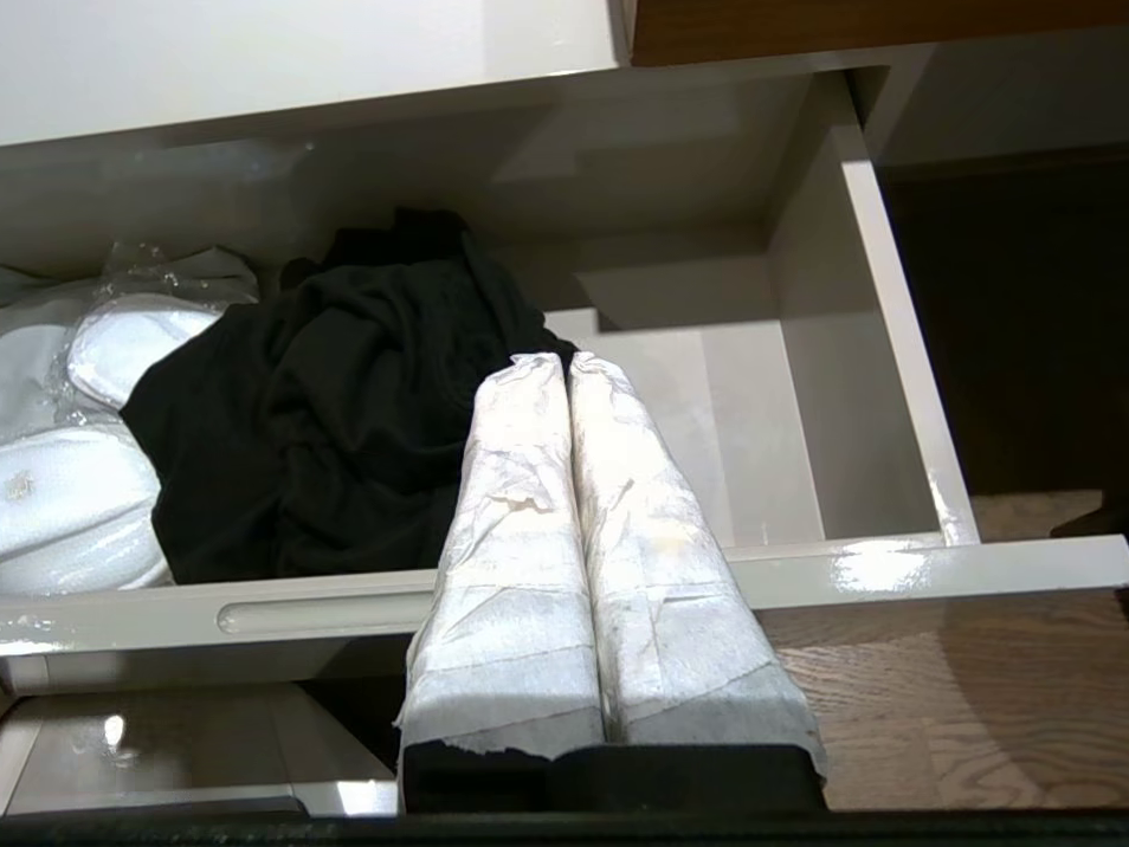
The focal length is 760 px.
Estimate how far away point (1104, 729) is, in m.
0.790
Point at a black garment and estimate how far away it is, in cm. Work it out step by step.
Location: (297, 420)
Opposite edges: (168, 561), (520, 295)
Span in pixels = √((520 − 168)² + (561 − 295)²) = 441 px
True span ≈ 25.6 cm
Distance = focal length × true span ÷ span in pixels = 760 × 25.6 ÷ 441 = 44.1 cm
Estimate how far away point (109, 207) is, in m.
0.499
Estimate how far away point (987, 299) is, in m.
0.949
